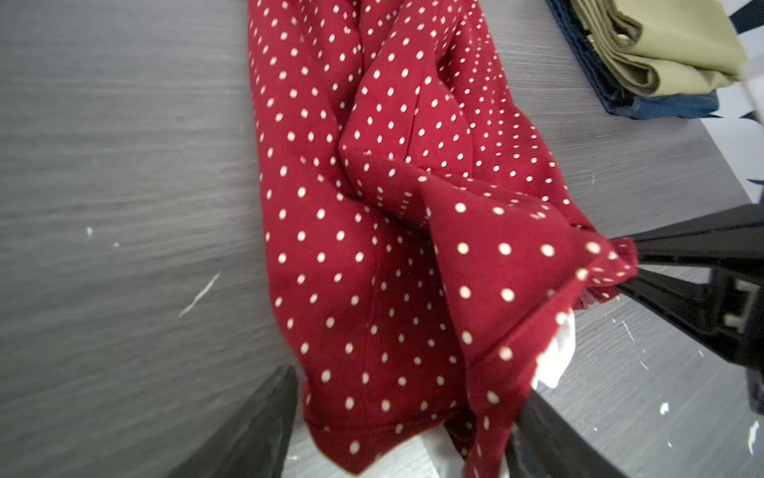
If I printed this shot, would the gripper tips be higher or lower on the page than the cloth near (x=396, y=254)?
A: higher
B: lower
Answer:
B
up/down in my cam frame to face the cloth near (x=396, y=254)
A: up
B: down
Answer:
A
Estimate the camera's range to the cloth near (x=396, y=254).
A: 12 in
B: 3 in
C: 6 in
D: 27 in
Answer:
C
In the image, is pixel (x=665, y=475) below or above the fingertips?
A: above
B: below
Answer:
B
